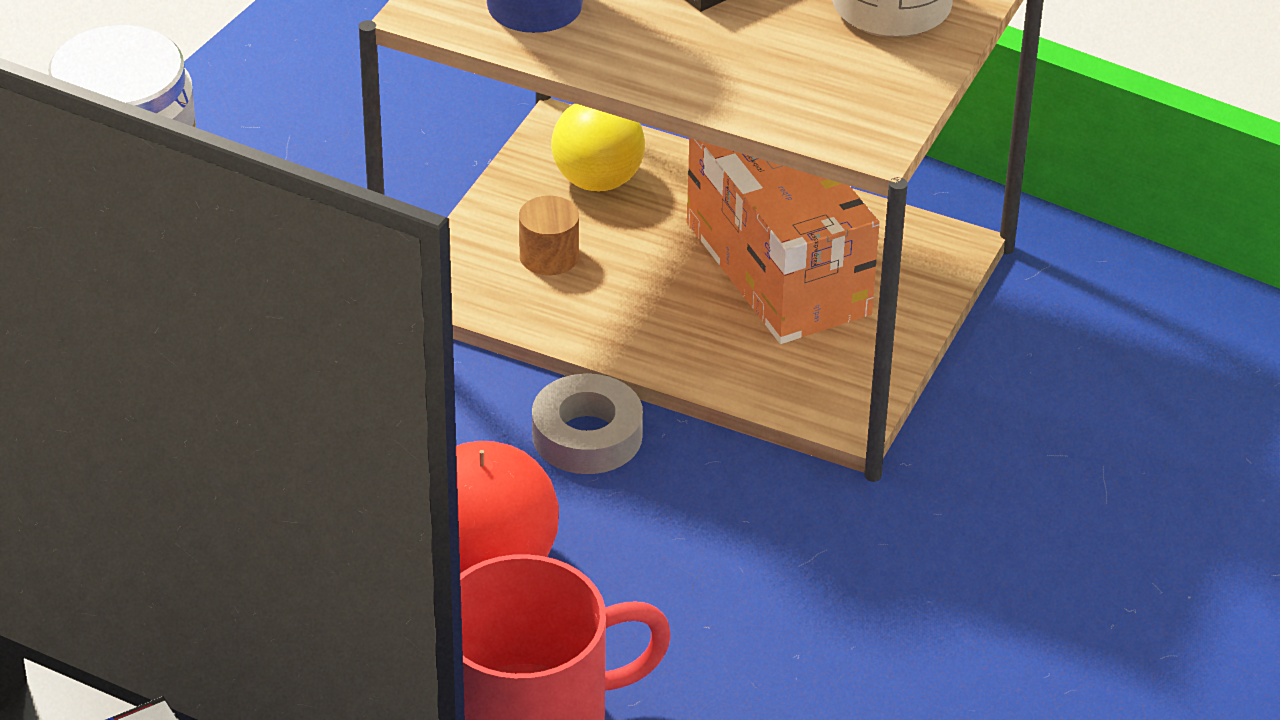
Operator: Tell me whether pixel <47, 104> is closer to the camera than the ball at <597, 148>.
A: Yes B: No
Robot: A: Yes
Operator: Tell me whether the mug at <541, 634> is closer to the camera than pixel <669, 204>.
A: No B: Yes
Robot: B: Yes
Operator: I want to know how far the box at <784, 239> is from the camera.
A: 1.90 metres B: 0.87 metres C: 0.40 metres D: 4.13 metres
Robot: A: 1.90 metres
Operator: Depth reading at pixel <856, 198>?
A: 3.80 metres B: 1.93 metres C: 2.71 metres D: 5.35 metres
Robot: B: 1.93 metres
